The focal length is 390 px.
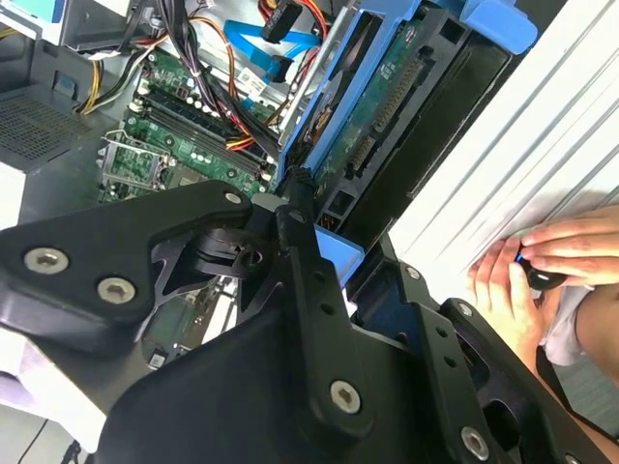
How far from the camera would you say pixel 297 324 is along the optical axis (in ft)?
0.243

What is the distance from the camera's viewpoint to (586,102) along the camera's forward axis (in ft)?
1.286

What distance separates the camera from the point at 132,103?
38.2 cm

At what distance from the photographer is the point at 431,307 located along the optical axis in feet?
0.367

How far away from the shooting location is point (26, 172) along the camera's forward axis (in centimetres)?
29.3

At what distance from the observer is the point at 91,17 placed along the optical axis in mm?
260

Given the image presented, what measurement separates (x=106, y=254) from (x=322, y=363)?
0.144 ft

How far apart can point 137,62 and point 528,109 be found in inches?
15.75

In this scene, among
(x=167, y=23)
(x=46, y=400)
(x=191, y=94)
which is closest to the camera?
(x=46, y=400)

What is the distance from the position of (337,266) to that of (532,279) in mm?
407

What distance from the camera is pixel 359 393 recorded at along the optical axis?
64mm

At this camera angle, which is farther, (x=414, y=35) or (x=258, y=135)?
(x=258, y=135)

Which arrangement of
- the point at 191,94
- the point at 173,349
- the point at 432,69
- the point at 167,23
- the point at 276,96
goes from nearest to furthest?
the point at 432,69, the point at 167,23, the point at 276,96, the point at 191,94, the point at 173,349

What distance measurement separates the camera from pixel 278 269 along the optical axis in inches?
3.81

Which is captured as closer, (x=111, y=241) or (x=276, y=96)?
(x=111, y=241)

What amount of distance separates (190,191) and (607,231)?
45.8cm

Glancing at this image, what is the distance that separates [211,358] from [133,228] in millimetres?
32

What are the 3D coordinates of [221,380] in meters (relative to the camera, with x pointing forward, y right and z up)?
(0.063, -0.014, -0.025)

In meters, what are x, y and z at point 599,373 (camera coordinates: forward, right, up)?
(1.717, 1.321, -0.650)

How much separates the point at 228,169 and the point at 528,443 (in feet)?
1.281

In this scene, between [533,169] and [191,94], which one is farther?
[533,169]

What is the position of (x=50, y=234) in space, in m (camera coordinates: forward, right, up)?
(0.068, -0.046, -0.001)

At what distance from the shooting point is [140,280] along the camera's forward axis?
6.9cm
